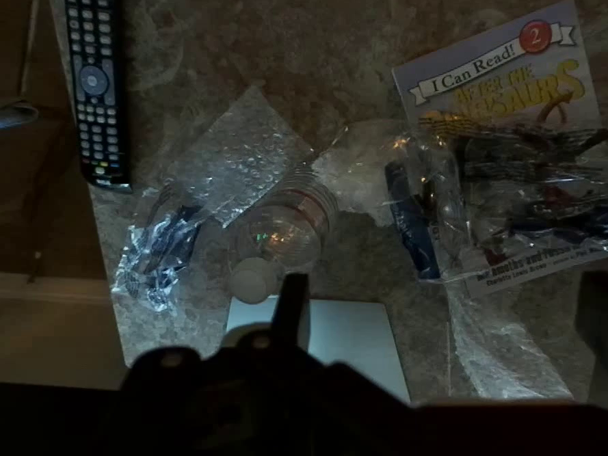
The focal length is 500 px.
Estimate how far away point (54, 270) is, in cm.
133.0
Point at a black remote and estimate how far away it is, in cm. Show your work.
Pixel: (104, 140)
Edges: (73, 84), (122, 82)
Span in pixels = sqrt((122 - 73)**2 + (84 - 82)**2) = 49 px
Actual span ~ 4.7 cm
Depth = focal length * actual span / span in pixels = 500 * 4.7 / 49 = 48.0 cm
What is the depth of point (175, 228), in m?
0.514
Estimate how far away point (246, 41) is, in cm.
45.4
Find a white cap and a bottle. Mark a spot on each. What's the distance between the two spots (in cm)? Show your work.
White cap: at (254, 284), depth ~ 31.3 cm
Bottle: at (281, 230), depth ~ 34.8 cm
Difference in the image plane ~ 3.5 cm
Depth difference = 34.8 - 31.3 = 3.5 cm
Total distance = sqrt(difference in the image plane**2 + depth difference**2) = sqrt(3.5**2 + 3.5**2) = 4.9 cm
